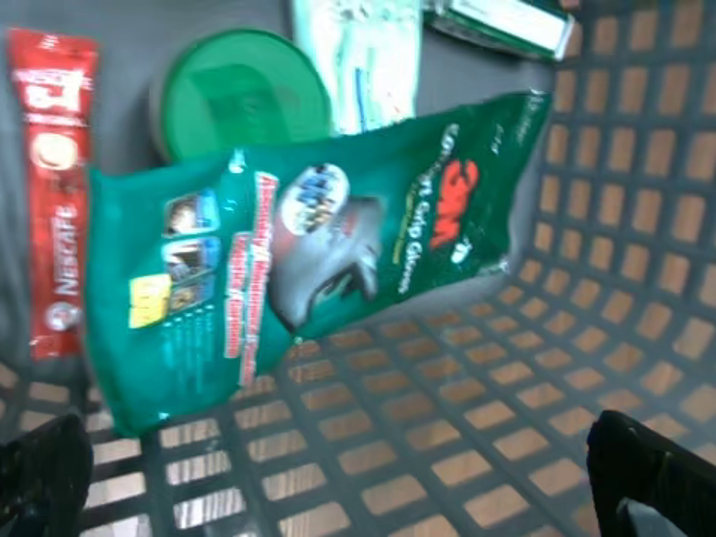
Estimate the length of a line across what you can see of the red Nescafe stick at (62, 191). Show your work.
Real span ≈ 15.6 cm
Opposite edges: (50, 35), (76, 354)
Span in the image = sqrt((76 - 50)^2 + (354 - 35)^2) = 320 px
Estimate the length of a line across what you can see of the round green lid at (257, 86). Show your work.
Real span ≈ 6.1 cm
Opposite edges: (159, 102), (318, 77)
Span in the image = sqrt((318 - 159)^2 + (102 - 77)^2) = 161 px
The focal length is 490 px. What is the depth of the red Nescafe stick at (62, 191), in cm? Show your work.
Depth = focal length * real span / span in the image = 490 * 15.6 / 320 = 23.9 cm
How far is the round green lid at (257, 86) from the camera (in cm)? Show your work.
Depth = focal length * real span / span in the image = 490 * 6.1 / 161 = 18.6 cm
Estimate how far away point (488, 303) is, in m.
0.347
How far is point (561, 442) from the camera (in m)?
0.228
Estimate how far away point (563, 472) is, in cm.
21.1
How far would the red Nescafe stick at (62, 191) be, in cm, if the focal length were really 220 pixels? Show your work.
Depth = focal length * real span / span in the image = 220 * 15.6 / 320 = 10.7 cm
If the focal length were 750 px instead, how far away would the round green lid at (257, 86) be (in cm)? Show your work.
Depth = focal length * real span / span in the image = 750 * 6.1 / 161 = 28.4 cm
